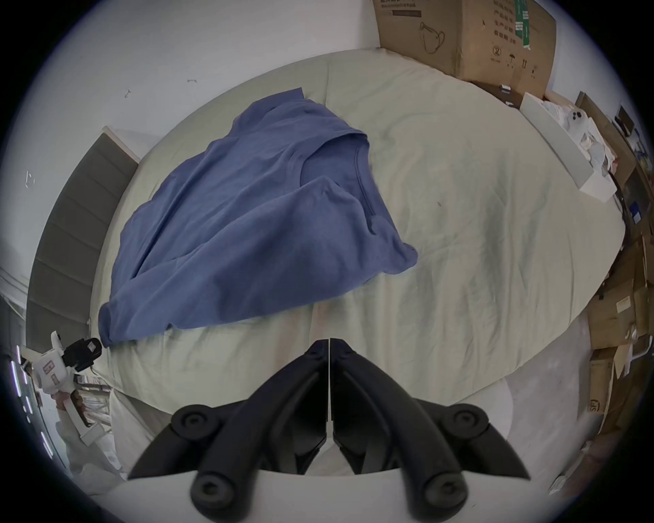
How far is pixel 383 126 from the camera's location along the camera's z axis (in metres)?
0.236

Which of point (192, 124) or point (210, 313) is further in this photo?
point (192, 124)

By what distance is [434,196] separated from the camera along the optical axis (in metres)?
0.180

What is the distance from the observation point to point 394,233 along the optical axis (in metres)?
0.173

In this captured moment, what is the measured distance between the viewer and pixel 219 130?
37.5 cm

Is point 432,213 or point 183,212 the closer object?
point 432,213

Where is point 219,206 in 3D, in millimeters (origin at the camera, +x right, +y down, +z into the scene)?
(-157, -81, 249)

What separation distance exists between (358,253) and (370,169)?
11.2 cm

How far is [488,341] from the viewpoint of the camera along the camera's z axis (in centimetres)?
12.3

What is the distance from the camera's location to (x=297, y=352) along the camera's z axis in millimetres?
159

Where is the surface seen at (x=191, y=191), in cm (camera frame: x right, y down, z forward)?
(-25.5, -13.2, 29.1)

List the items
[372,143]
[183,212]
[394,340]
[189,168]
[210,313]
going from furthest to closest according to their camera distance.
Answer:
[189,168] → [183,212] → [372,143] → [210,313] → [394,340]

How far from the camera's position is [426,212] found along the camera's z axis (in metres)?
0.176

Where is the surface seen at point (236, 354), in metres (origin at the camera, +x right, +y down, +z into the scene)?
(-0.093, 0.095, 0.170)

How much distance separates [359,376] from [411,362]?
9.4 centimetres

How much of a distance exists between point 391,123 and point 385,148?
72mm

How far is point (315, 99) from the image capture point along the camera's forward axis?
31.4 centimetres

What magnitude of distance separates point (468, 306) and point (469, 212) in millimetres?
100

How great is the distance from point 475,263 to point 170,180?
0.595 metres

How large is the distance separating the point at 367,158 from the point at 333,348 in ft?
0.709

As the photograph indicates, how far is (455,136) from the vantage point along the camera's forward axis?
208mm

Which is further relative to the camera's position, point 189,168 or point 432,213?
point 189,168

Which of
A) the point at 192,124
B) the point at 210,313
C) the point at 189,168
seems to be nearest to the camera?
the point at 210,313
